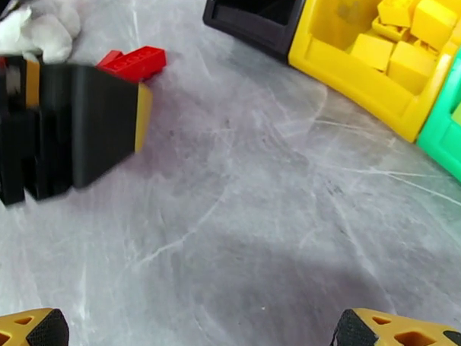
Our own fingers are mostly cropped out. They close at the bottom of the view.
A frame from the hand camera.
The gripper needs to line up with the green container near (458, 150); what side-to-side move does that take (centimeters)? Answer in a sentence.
To be in line with the green container near (458, 150), the fingertips should slide 15.7cm to the right.
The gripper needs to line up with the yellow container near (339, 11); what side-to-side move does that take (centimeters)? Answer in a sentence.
To be in line with the yellow container near (339, 11), the fingertips should slide 11.6cm to the right.
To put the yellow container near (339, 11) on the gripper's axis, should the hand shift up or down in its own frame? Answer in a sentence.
For pointing at the yellow container near (339, 11), the required vertical shift in the gripper's frame is up.
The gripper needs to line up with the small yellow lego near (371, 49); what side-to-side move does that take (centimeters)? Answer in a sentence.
To be in line with the small yellow lego near (371, 49), the fingertips should slide 13.4cm to the right.
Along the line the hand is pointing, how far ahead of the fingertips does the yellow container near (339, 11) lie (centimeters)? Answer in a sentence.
The approach depth from the fingertips to the yellow container near (339, 11) is about 20.4cm.
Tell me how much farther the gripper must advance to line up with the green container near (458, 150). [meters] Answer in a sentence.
Only counting the approach direction, the green container near (458, 150) is forward of the fingertip plane by 0.077m.
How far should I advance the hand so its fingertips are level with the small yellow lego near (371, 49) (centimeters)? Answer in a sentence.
Looking down the gripper's axis, the fingertips are behind the small yellow lego near (371, 49) by 17.5cm.
